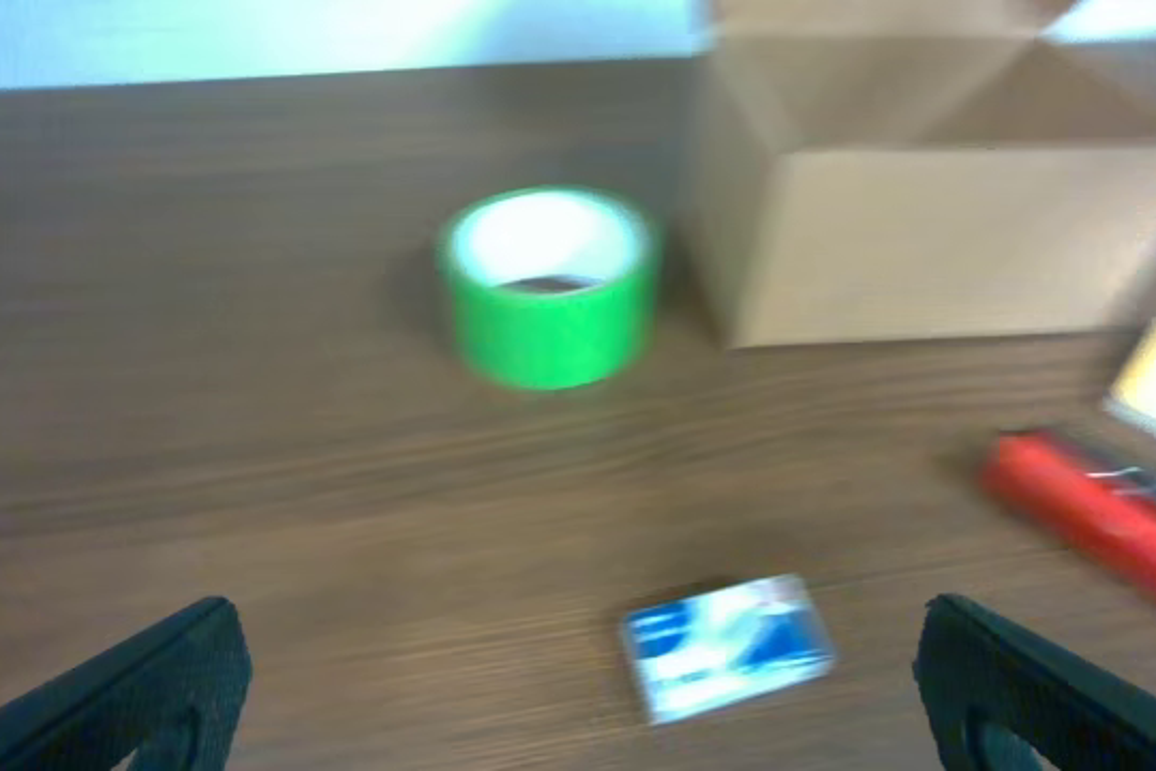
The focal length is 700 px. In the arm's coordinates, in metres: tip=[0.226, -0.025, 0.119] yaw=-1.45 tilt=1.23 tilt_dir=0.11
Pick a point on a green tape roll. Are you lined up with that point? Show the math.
Green tape roll: pixel (553, 247)
Where the gripper would land, going straight down: below the picture
Offset right in the picture: about -0.015 m
Offset up in the picture: about 0.255 m
Picture right, in the arm's axes = (cos(yaw), sin(yaw)) = (cos(-1.45), sin(-1.45)) = (0.121, -0.993)
Picture up, in the arm's axes = (-sin(yaw), cos(yaw)) = (0.993, 0.121)
Move = offset right * picture right + offset up * picture up = -0.015 * (0.121, -0.993) + 0.255 * (0.993, 0.121) = (0.251, 0.046) m
Target = tip + move = (0.226, -0.025) + (0.251, 0.046) = (0.477, 0.021) m
Length of the move = sqrt(0.251^2 + 0.046^2) = 0.255 m
Lined up (within 0.02 m)? 0.255 >= 0.02, so no
